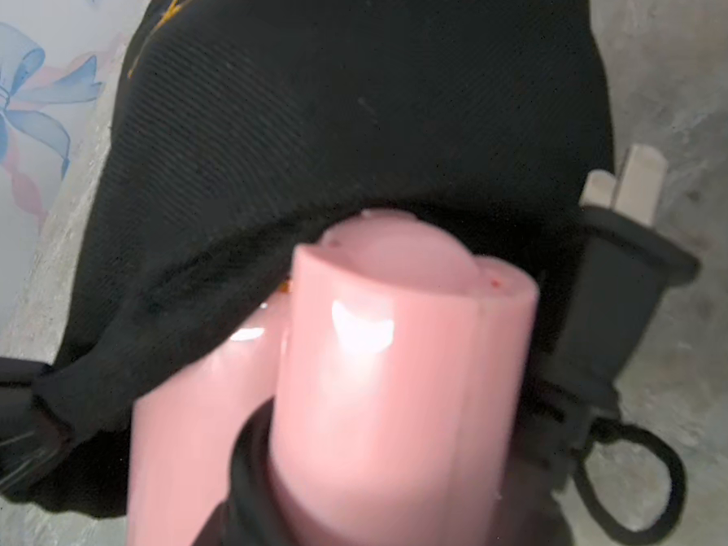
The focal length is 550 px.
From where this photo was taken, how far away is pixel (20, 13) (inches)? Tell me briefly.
Approximately 23.6 inches.
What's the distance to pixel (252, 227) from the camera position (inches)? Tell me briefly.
Approximately 3.7 inches.
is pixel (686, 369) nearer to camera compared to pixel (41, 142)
Yes.
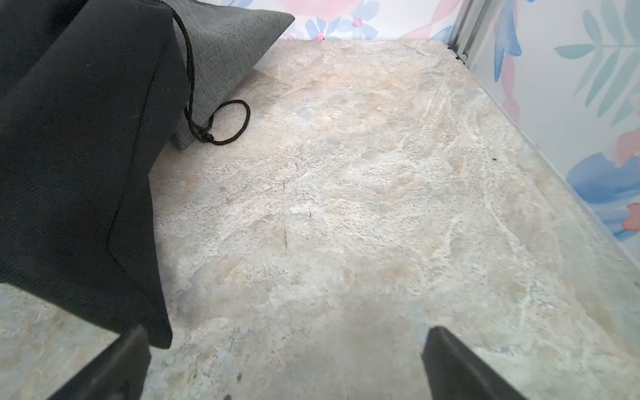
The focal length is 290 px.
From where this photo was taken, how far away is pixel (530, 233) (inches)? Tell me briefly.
Approximately 10.1 inches.
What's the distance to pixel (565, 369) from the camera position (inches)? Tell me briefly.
Approximately 7.7 inches.
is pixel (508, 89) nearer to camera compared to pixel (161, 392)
No.
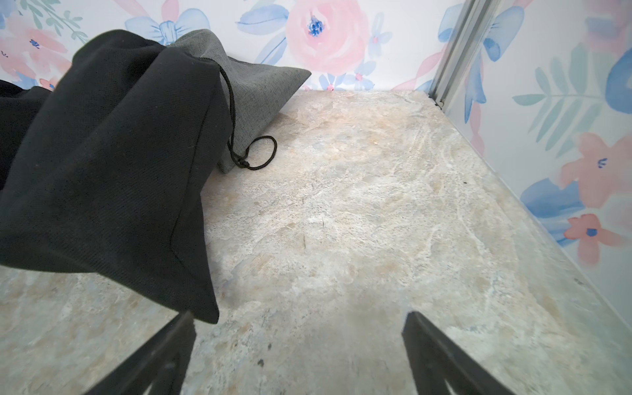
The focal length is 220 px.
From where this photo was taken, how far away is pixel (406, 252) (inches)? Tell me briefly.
Approximately 8.5 inches.
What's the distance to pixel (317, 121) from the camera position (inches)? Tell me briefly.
Approximately 14.6 inches.
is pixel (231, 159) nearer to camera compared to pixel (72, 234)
No.
